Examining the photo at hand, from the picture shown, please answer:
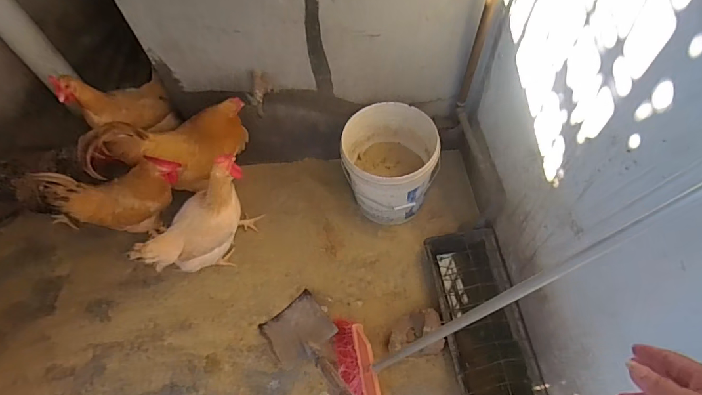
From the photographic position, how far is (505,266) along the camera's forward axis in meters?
1.303

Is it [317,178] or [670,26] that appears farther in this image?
[317,178]

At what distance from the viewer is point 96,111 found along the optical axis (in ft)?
4.455

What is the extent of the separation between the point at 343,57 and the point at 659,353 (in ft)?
3.550

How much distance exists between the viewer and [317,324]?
4.170 ft

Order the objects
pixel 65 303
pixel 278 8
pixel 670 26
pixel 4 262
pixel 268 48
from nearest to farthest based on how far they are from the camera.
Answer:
pixel 670 26 → pixel 278 8 → pixel 268 48 → pixel 65 303 → pixel 4 262

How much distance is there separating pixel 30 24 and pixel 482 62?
151.5cm

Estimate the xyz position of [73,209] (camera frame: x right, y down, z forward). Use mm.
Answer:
(-792, 38, 1246)

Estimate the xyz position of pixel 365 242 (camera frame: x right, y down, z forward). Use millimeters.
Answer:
(57, 164, 1469)

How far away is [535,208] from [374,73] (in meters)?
0.644

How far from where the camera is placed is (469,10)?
1141 mm

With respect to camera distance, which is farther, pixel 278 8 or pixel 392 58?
pixel 392 58

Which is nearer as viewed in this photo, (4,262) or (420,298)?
(420,298)

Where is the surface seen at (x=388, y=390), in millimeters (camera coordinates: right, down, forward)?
(115, 581, 1191)

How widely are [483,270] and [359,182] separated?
0.529 m

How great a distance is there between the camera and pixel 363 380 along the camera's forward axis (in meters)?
1.132

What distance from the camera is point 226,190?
123.3cm

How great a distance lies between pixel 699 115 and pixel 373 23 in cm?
83.3

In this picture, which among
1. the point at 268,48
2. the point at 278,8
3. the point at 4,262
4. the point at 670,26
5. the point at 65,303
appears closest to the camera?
the point at 670,26

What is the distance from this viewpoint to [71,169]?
143.1cm

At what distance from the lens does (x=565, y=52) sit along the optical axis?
843mm

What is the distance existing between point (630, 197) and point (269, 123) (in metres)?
1.137

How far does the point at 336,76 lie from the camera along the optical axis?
1.313m
